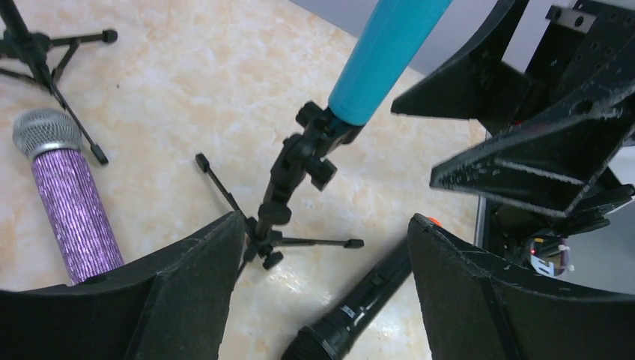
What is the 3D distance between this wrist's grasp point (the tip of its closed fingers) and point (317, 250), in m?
0.226

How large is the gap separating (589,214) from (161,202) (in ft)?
1.498

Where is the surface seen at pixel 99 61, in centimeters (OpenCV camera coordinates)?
(-27.8, -14.7, 39.7)

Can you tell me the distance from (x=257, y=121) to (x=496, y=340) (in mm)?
395

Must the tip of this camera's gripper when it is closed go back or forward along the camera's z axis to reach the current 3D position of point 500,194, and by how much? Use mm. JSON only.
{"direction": "forward", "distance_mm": 40}

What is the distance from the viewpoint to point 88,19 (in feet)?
1.393

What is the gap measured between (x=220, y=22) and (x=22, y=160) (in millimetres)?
322

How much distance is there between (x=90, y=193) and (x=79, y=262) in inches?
2.50

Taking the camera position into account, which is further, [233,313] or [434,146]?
[434,146]

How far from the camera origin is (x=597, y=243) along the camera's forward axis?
1.693 feet

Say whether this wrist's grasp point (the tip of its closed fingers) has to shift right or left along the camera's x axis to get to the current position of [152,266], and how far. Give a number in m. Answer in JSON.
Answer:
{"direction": "left", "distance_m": 0.045}

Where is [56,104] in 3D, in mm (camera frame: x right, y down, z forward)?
(-295, -83, 354)

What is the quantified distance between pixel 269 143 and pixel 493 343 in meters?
0.372

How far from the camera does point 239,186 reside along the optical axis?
37.5 centimetres

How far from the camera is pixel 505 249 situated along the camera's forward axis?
435mm

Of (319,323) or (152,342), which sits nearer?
(152,342)

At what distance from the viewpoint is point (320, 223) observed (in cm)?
38.4

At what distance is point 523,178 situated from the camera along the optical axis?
0.187 metres

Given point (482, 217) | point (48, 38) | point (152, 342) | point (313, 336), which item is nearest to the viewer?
point (152, 342)

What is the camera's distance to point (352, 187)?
16.71 inches

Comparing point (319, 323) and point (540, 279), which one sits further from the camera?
point (319, 323)

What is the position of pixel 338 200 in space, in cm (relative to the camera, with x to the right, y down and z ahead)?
(2.0, 2.6, 40.8)

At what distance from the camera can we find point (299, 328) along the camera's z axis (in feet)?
1.049

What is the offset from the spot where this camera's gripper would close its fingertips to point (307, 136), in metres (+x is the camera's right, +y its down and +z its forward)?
(-0.009, -0.045, 0.042)

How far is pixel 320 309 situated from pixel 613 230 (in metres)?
0.542

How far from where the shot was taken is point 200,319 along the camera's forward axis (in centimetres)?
9.9

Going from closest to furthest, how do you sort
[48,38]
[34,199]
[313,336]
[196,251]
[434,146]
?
1. [196,251]
2. [313,336]
3. [34,199]
4. [48,38]
5. [434,146]
